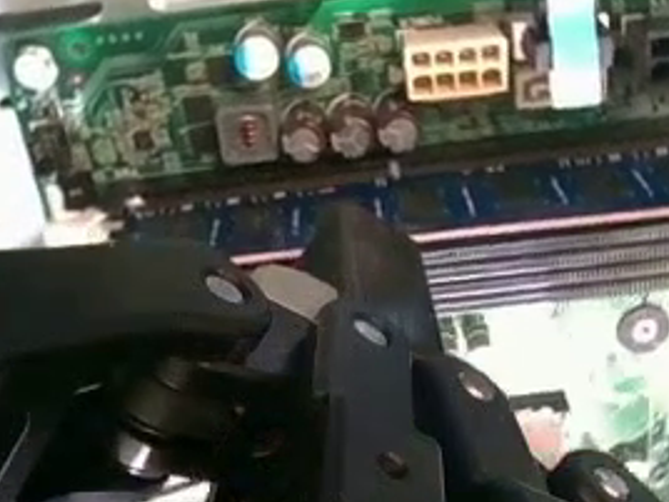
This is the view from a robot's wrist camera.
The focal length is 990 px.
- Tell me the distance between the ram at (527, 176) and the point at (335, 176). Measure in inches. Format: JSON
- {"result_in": 1.4}
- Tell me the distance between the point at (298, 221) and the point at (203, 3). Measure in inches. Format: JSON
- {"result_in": 1.8}
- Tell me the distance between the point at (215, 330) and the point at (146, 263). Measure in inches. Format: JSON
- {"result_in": 0.4}
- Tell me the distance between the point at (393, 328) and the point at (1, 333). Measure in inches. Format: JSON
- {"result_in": 2.0}
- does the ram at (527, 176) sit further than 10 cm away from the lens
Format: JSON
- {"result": true}
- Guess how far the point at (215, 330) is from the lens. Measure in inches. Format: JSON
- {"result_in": 4.1}
